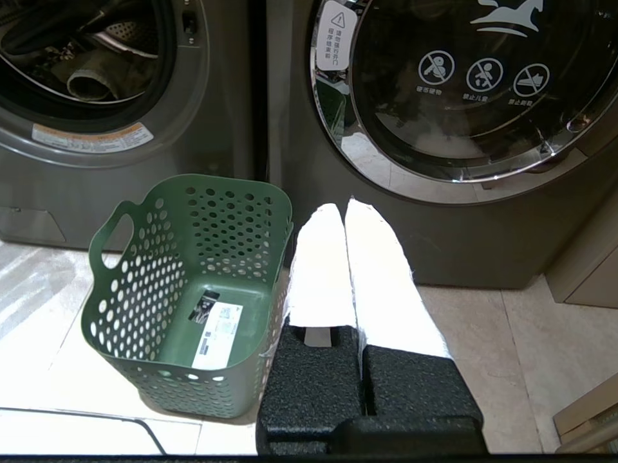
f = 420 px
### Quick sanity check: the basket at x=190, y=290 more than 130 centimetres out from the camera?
No.

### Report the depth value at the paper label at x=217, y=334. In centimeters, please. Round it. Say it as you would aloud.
Ninety-two centimetres.

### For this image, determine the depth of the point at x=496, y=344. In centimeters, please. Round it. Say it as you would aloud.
Ninety-five centimetres.

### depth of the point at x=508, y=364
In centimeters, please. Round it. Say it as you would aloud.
Ninety-three centimetres.

